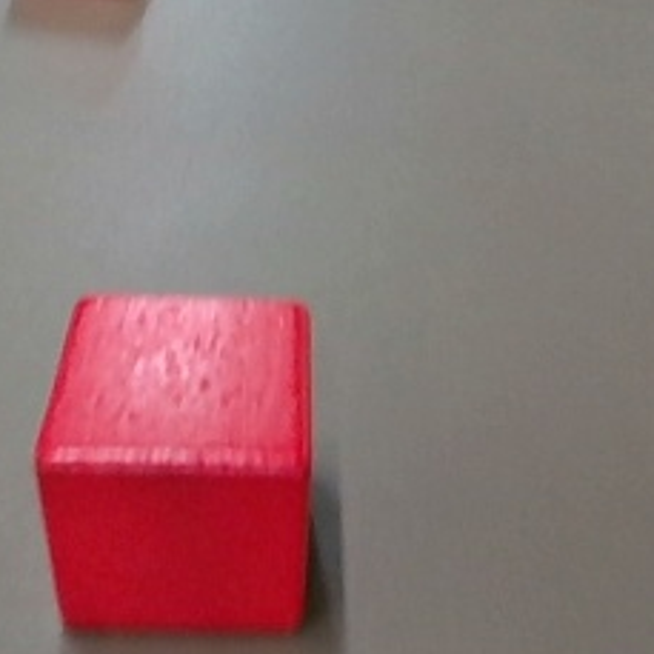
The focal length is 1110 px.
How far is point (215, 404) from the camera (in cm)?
20.7
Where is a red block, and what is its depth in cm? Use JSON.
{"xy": [175, 466], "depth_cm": 19.7}
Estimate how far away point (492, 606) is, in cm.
23.3
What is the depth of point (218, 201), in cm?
35.5
